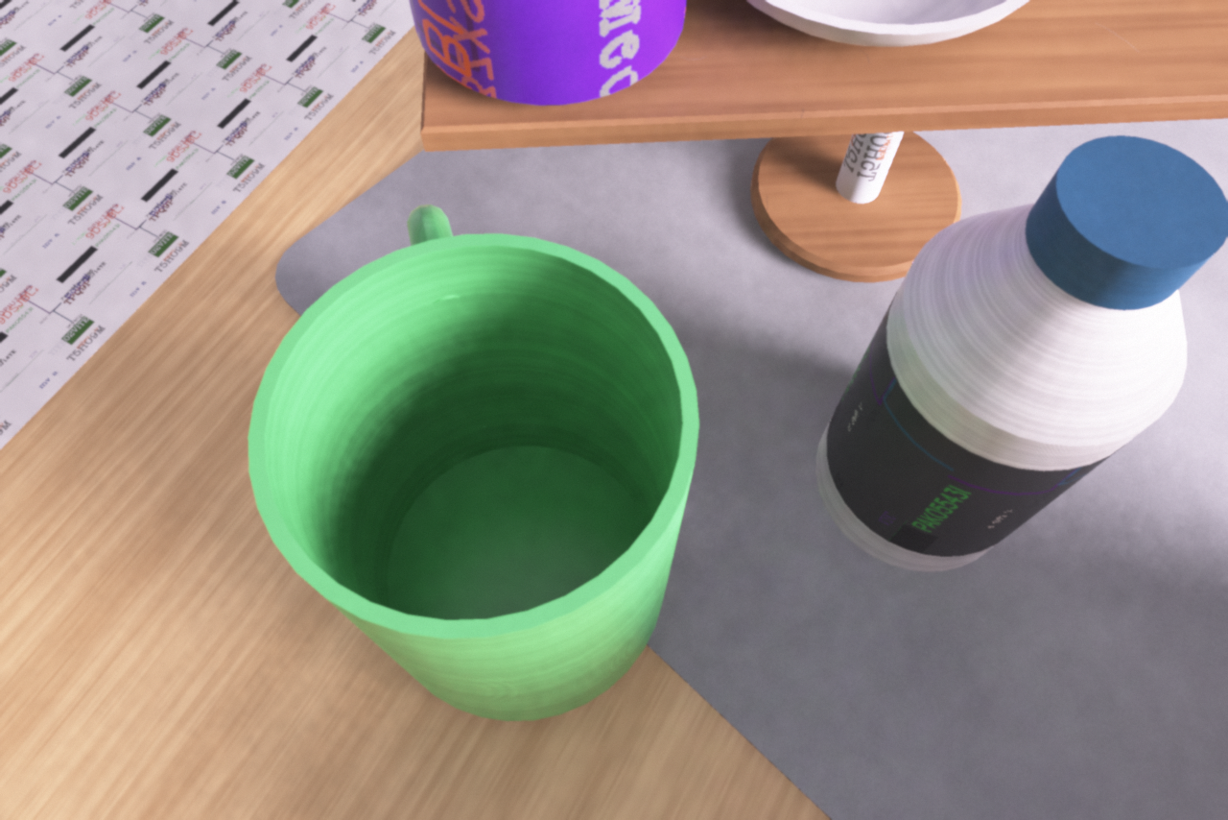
- Work out how far the mug seen at x=483, y=464 is from the camera's viewpoint. Measure in cm. Just the number.
= 26.6
- Let me check the distance from the bottle seen at x=1021, y=355 to the mug seen at x=483, y=464. Measure in cm. Just the number.
= 15.5
- Camera-wise, the bottle seen at x=1021, y=355 or the point at x=574, y=156, which is closer?
= bottle seen at x=1021, y=355
